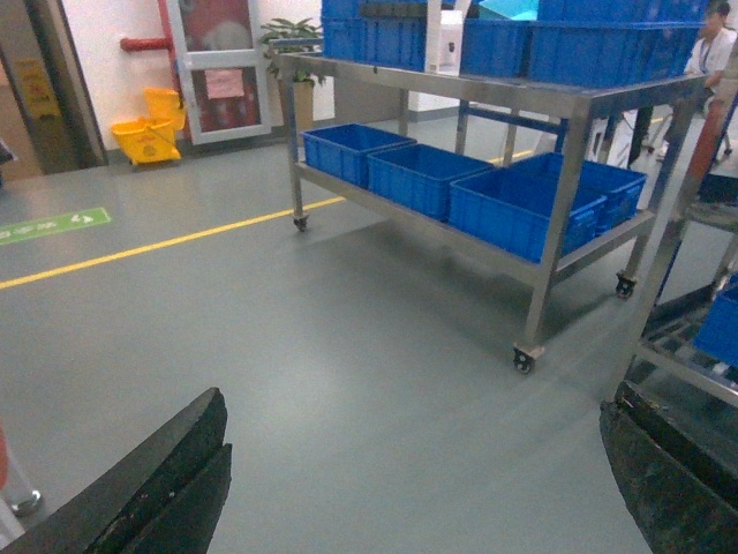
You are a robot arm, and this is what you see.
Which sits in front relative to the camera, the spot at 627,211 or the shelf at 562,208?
shelf at 562,208
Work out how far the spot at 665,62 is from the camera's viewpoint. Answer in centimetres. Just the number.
142
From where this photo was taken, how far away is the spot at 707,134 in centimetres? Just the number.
103
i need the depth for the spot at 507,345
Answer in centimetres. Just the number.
172
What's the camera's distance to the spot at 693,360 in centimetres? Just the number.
143
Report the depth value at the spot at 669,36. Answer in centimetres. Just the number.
136
